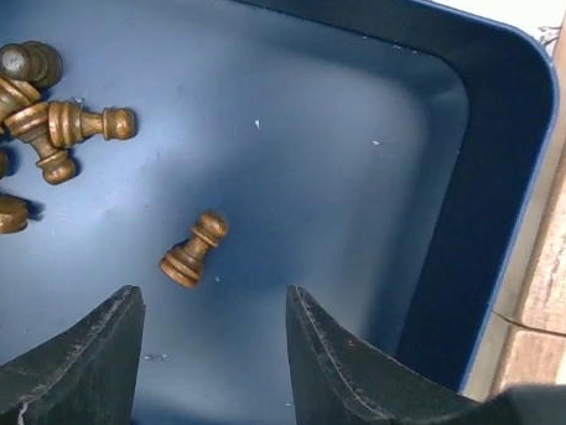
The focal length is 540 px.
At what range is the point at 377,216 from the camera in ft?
0.667

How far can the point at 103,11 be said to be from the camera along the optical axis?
0.184m

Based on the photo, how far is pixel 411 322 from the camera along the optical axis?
0.203 metres

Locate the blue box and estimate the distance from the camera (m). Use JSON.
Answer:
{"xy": [502, 164], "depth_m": 0.165}

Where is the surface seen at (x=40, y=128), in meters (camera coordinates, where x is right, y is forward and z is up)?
(-0.082, 0.175, 0.028)

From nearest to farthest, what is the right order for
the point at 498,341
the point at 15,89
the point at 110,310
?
the point at 110,310
the point at 15,89
the point at 498,341

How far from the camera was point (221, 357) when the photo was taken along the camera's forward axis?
205 mm

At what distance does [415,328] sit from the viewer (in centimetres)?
19.8

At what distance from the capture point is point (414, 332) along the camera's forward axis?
198 mm

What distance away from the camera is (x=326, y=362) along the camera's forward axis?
0.298 feet

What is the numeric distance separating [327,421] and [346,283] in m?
0.124

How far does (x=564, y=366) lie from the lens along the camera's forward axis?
0.193 metres

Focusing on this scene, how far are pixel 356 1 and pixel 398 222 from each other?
0.085 m

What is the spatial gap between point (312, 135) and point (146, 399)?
0.120 metres

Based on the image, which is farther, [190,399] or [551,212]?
[190,399]

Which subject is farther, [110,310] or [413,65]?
[413,65]

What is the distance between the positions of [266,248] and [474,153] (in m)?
0.080

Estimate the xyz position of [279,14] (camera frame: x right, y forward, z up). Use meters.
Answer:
(-0.002, 0.190, 0.069)
